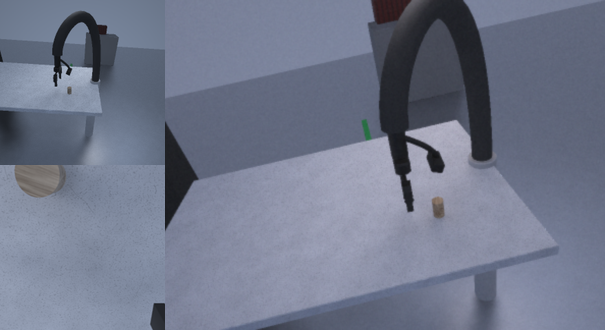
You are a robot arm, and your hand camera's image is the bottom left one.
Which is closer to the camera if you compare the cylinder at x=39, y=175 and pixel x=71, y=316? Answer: The cylinder at x=39, y=175.
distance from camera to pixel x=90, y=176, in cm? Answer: 16.8 cm.
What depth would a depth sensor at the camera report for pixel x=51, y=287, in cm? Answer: 21.1 cm.
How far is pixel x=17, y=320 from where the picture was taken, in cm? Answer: 22.9 cm.
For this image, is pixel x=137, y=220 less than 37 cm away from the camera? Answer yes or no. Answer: Yes.
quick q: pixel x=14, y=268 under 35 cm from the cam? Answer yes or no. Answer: Yes.
